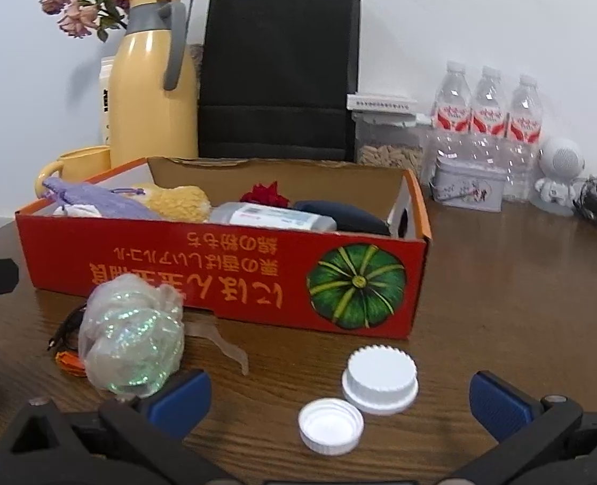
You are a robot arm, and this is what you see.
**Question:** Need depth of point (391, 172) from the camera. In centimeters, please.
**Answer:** roughly 42.4cm

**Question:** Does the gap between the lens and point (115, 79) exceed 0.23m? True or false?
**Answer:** true

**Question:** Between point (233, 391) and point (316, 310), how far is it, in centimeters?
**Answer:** roughly 7.5cm

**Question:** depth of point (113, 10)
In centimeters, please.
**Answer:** roughly 59.4cm

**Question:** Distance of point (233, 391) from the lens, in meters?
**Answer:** roughly 0.203m

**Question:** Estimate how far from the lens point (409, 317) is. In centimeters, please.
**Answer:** roughly 23.6cm

